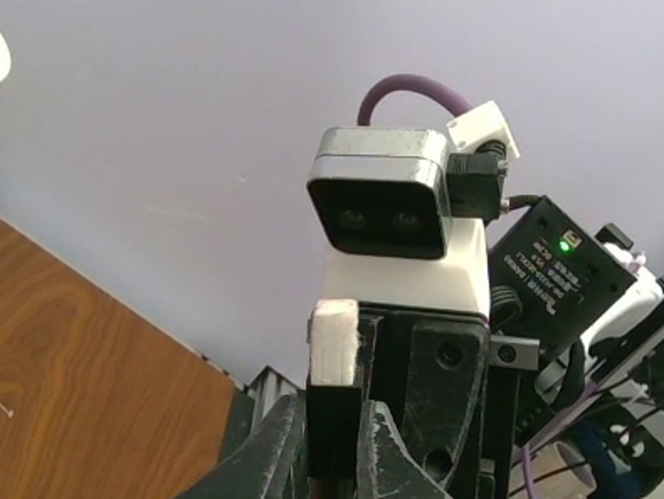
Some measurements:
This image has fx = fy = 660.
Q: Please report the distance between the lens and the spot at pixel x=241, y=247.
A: ~28.8 in.
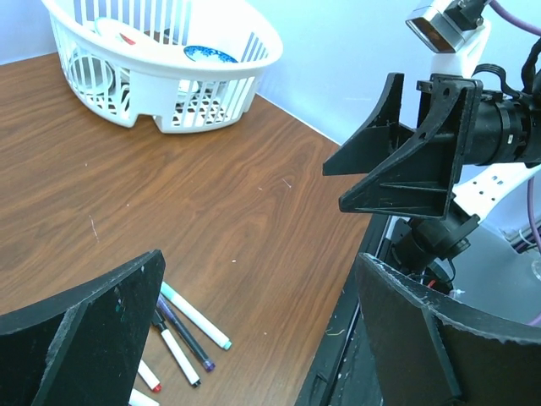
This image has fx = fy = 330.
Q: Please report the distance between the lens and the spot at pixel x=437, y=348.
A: ~3.0 in.
